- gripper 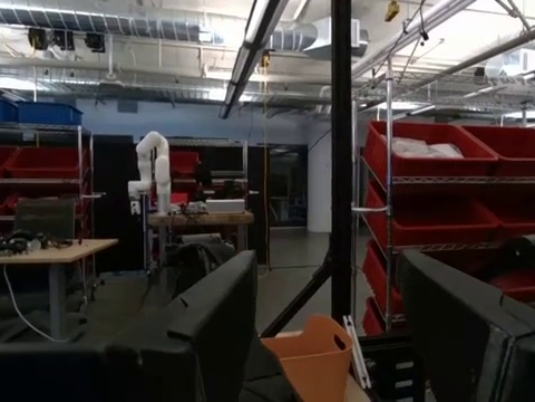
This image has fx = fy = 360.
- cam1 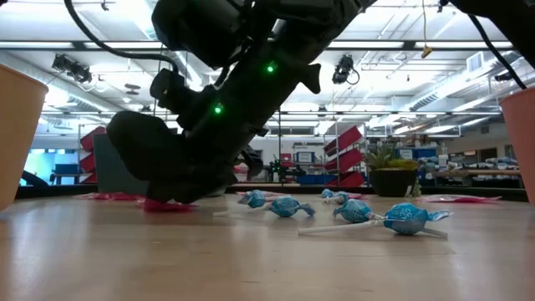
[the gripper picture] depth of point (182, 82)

Approximately 4.66 m.

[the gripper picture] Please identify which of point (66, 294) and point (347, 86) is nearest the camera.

Closer: point (347, 86)

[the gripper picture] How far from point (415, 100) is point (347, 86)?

I'd say 4.09 m.

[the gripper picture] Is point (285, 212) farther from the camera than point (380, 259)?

Yep

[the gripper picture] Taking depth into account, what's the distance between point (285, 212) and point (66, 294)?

About 3.15 m.

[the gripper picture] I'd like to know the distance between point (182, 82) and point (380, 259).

Estimated: 3.77 m.

